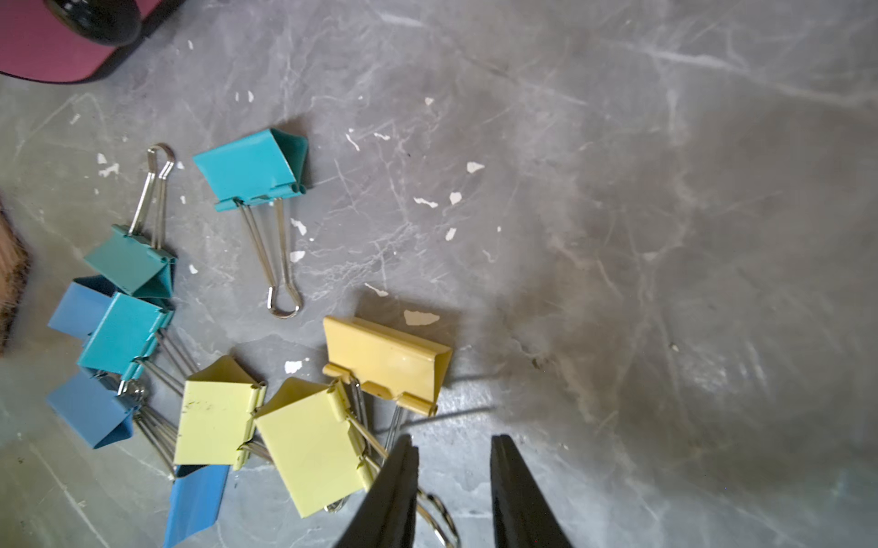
Do you know how far the fingertips are from the pale yellow binder clips at pixel x=314, y=446? No need to be exact. Spell it out.
seven centimetres
Gripper needs to face the teal clips at pixel x=252, y=164. What's the shift across and up/down? No need to be exact. Spell it out.
left nine centimetres / up seven centimetres
tcp to the teal clips at pixel x=252, y=164 along the approach axis, how far
No need to be exact. Spell it out.
eight centimetres
